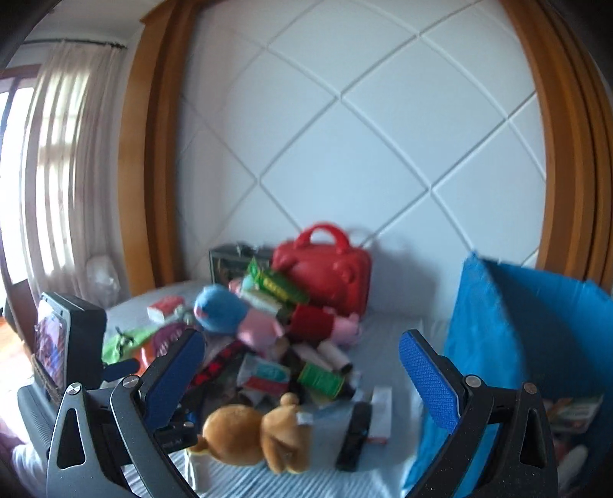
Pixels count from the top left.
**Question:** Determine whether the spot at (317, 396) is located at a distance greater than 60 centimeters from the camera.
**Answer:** No.

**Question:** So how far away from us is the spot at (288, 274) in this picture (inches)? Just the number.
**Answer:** 26.8

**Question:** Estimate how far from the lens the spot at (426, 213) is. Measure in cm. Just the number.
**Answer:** 65.1

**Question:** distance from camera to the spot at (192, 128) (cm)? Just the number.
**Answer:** 86.0

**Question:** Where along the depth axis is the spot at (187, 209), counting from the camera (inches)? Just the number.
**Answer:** 38.5

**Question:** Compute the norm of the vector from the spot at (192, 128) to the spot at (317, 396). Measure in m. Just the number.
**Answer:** 1.104

